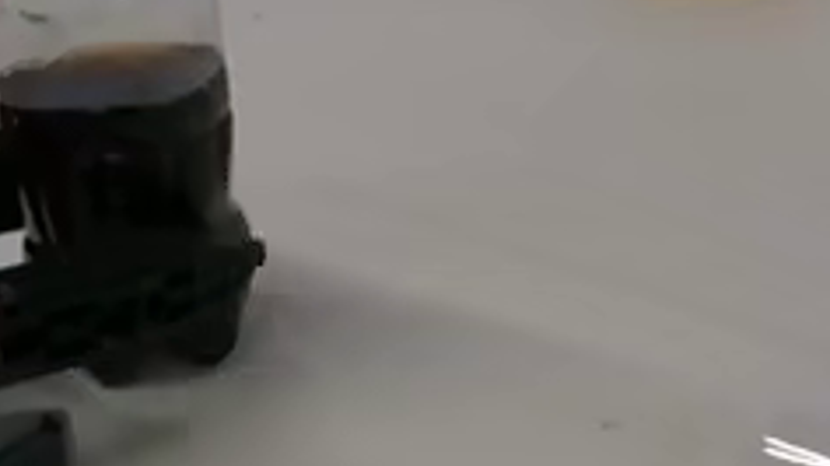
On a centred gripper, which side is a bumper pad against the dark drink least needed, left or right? Right.
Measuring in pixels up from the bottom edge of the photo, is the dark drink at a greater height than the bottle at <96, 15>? No.
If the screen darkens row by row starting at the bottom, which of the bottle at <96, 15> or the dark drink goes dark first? The dark drink.
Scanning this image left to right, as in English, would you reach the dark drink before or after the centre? Before.
